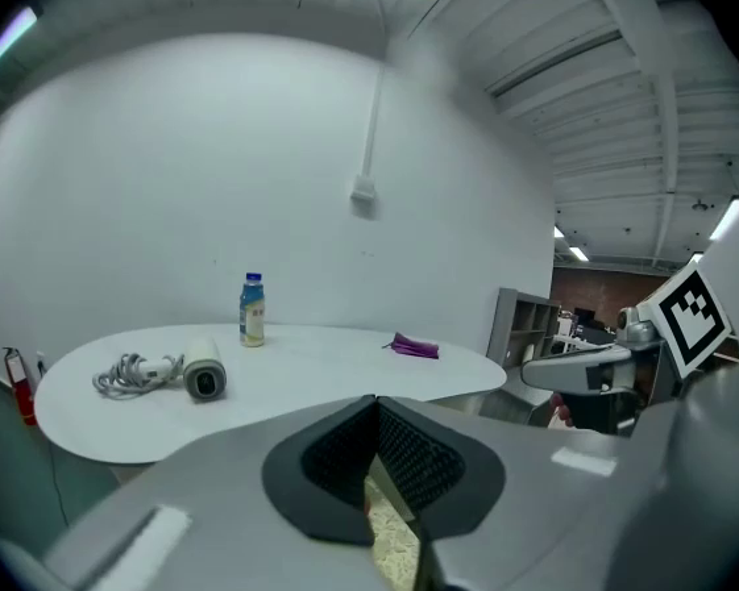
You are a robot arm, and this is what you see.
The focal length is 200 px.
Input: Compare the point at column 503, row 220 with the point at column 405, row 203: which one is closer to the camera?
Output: the point at column 405, row 203
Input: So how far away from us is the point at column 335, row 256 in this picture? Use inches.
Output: ~31.0 in
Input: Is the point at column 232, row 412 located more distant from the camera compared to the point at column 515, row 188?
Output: no
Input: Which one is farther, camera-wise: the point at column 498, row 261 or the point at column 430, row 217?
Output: the point at column 498, row 261
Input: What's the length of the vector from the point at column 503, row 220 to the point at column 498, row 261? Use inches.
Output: ~11.9 in
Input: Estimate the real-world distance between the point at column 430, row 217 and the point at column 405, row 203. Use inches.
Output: ~6.2 in
